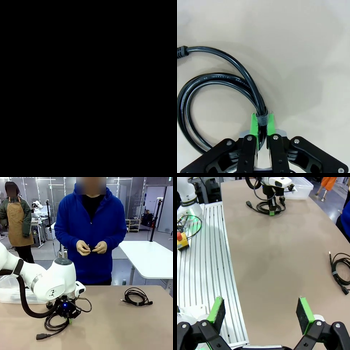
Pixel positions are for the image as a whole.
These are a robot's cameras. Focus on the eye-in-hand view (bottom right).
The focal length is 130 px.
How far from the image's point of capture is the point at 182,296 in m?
0.515

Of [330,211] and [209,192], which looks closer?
[209,192]

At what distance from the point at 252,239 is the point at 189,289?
1.227ft

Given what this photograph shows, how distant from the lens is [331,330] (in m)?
0.091

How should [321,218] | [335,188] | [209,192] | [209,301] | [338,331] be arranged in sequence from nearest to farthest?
[338,331] → [209,301] → [321,218] → [209,192] → [335,188]

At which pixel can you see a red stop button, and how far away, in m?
(180,239), 0.616 m

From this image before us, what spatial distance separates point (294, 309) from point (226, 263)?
1.315 feet

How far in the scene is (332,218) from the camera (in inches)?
87.70

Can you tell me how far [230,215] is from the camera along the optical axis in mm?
617

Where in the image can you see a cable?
(344,271)

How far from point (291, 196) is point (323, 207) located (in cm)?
218.2

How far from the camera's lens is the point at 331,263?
0.480 metres

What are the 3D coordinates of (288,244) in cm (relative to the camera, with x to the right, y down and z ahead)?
(10.3, -8.0, 53.3)

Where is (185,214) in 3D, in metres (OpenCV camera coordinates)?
(-0.533, -0.346, 0.745)

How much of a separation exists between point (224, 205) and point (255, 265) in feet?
1.440

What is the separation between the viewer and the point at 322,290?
0.427 meters

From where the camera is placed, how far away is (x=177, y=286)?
538 mm

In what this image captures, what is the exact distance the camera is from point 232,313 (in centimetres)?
50.3

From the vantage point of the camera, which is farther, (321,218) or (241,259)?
(321,218)
